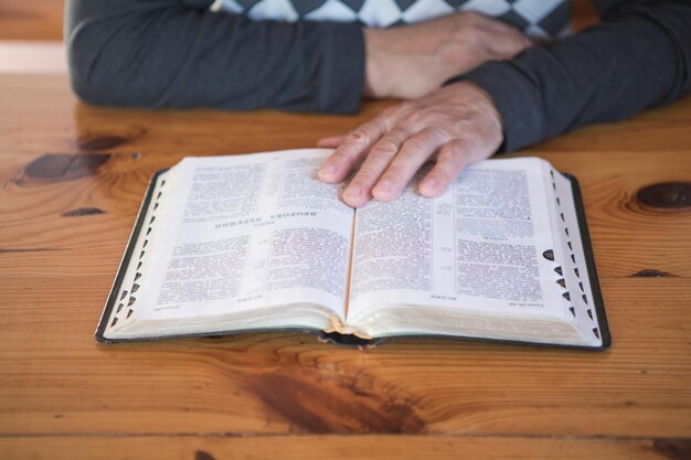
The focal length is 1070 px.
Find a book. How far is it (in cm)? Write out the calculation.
Location: (357, 255)
Edge pixels: (127, 250), (591, 259)
Size in pixels = √((591 − 127)² + (259 − 250)²) = 464 px
Actual size ≈ 34.0 cm
Depth = focal length × actual size ÷ size in pixels = 1070 × 34.0 ÷ 464 = 78.4 cm
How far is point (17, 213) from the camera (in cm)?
87.8
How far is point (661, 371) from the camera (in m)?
0.737
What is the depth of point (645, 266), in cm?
81.1
